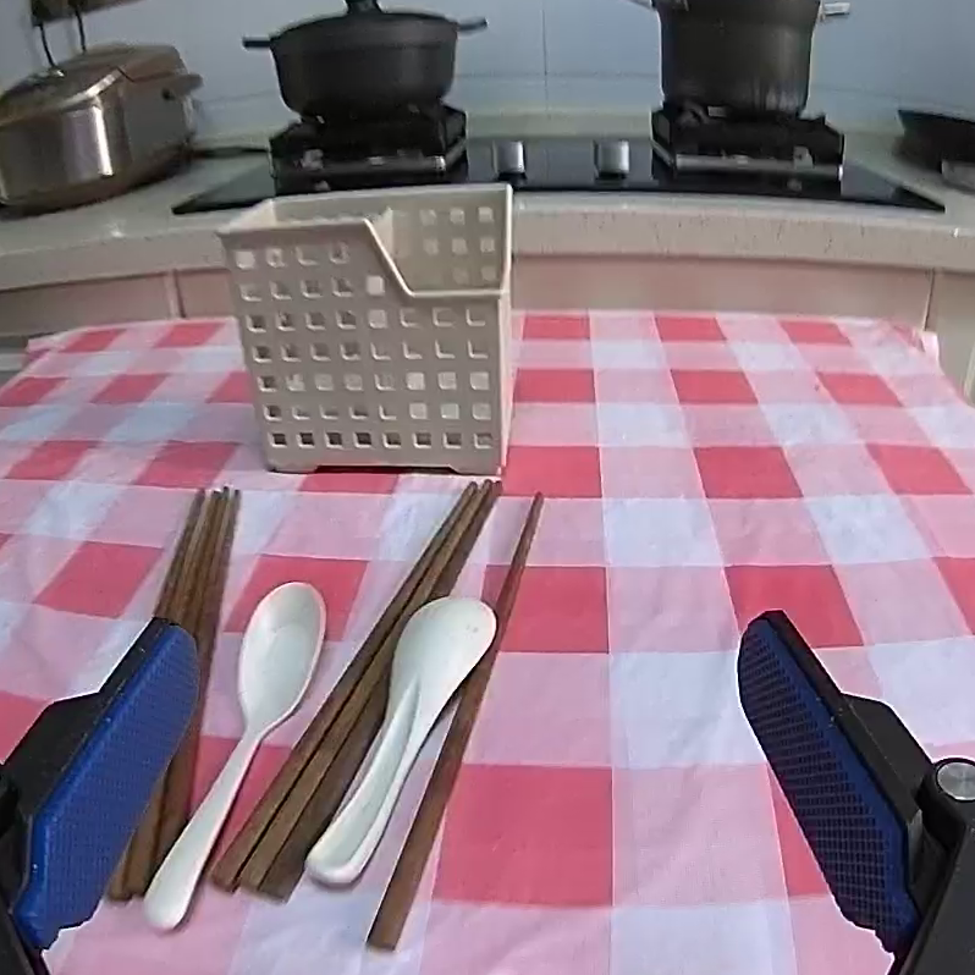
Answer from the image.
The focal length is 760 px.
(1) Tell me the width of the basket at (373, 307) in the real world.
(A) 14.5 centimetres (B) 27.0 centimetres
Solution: A
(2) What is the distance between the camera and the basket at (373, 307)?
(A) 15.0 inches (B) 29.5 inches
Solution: A
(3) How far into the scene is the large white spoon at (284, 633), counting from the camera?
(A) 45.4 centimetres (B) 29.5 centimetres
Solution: B
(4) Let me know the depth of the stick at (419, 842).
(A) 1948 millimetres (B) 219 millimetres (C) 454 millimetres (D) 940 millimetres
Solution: B
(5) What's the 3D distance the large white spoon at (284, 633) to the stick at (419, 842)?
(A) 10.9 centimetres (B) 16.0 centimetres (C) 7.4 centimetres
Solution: A
